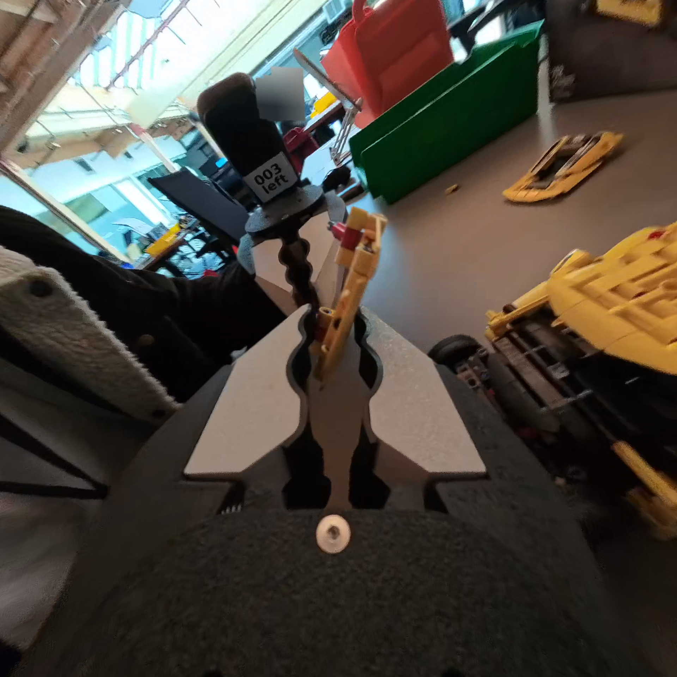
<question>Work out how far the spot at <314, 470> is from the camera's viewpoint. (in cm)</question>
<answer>about 23 cm</answer>
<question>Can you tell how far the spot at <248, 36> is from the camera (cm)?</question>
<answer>about 463 cm</answer>
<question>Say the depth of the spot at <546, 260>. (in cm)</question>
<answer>about 25 cm</answer>
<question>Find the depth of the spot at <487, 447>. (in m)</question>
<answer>about 0.07 m</answer>
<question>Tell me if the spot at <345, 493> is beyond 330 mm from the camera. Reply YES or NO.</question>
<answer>NO</answer>
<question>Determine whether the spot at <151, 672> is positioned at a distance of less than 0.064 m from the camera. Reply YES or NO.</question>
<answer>YES</answer>
